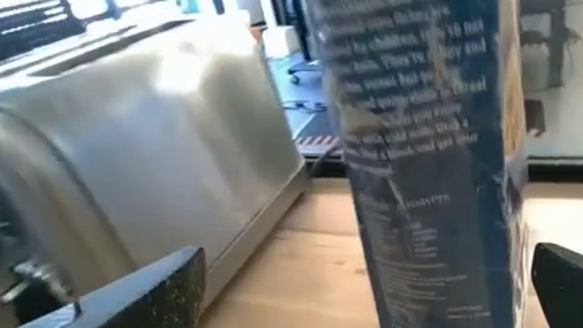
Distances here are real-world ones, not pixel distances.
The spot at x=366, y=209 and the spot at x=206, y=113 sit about 189mm from each other.
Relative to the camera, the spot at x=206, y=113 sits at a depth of 332mm.
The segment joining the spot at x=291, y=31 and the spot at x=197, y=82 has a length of 4981mm.
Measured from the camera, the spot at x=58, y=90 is 264mm away.
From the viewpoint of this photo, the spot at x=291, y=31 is 5093mm away.
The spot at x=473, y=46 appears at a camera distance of 135mm.
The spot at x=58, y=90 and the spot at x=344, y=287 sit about 225mm from each other.
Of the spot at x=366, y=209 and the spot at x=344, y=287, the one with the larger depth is the spot at x=344, y=287.
